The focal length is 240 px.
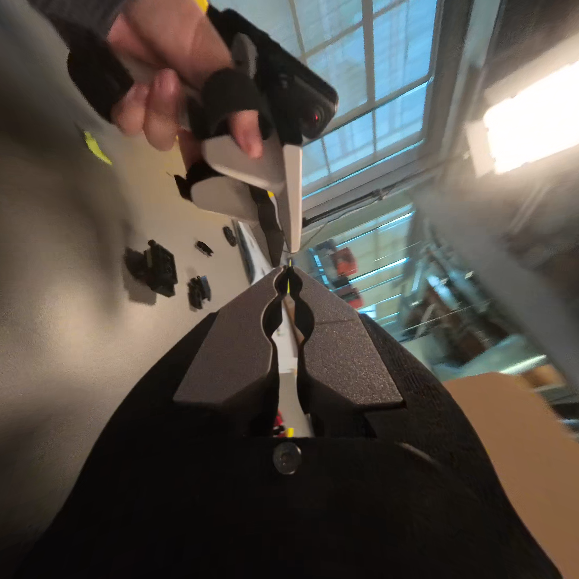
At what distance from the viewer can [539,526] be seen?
31.4 cm

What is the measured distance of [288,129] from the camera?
147mm

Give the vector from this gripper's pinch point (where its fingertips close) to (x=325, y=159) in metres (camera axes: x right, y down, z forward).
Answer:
(0.492, -1.739, 3.134)

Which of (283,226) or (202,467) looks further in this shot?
(283,226)

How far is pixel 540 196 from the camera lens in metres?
2.043

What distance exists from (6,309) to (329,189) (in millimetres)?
3894

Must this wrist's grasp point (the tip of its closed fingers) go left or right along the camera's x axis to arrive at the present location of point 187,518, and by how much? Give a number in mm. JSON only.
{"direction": "left", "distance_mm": 17}

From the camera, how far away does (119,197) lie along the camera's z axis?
0.167 metres

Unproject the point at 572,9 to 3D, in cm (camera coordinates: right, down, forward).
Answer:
(198.7, -196.4, 170.4)

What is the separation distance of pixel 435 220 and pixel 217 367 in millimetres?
3759

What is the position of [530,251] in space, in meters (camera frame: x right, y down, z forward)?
(2.373, -0.372, 2.388)

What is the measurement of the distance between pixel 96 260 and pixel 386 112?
3.809m

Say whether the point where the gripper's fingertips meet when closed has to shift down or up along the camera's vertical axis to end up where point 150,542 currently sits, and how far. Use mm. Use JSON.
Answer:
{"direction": "down", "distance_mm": 55}

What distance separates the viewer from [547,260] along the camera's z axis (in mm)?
2283

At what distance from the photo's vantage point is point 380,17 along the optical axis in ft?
7.464

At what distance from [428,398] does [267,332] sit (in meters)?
0.061

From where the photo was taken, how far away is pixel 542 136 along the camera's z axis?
74.8cm

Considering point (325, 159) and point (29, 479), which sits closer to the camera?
point (29, 479)

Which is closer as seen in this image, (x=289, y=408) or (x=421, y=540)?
(x=421, y=540)

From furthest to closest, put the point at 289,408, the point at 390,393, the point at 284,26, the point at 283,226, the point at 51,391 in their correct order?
the point at 284,26
the point at 289,408
the point at 283,226
the point at 51,391
the point at 390,393

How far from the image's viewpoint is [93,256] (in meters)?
0.130

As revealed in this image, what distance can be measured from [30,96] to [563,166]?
9.606ft

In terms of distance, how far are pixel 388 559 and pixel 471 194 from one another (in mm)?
4069

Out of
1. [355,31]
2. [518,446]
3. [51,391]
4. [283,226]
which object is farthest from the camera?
[355,31]

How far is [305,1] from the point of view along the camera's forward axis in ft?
6.781

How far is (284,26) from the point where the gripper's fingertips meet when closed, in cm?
306.3

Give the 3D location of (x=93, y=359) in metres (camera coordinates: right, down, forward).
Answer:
(-0.088, 0.031, 0.109)
